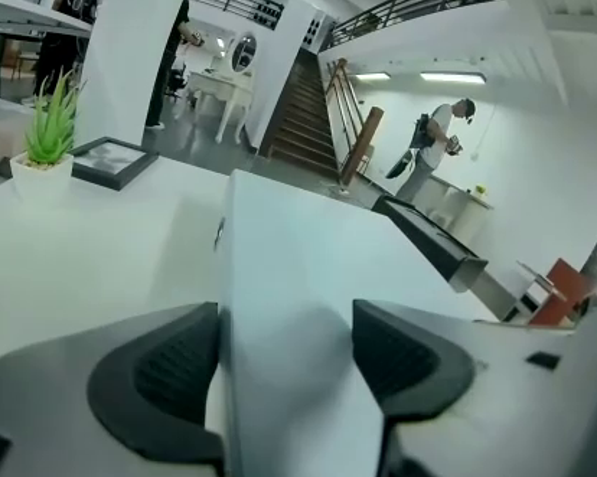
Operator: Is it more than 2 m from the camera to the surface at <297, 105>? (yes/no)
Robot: Yes
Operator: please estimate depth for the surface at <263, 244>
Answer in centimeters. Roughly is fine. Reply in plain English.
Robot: Along the camera's viewing axis, the surface at <263, 244> is 12 cm out.
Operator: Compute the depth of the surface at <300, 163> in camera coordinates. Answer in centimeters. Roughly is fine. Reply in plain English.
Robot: In camera coordinates, the surface at <300, 163> has a depth of 319 cm.
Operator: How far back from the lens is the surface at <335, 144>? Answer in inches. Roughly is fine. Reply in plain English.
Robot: From the viewpoint of this photo, the surface at <335, 144> is 153 in away.
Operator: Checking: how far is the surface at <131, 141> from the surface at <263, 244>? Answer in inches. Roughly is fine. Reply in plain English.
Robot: The distance from the surface at <131, 141> to the surface at <263, 244> is 41 in.
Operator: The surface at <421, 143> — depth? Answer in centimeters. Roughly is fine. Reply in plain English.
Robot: The surface at <421, 143> lies at roughly 196 cm from the camera.
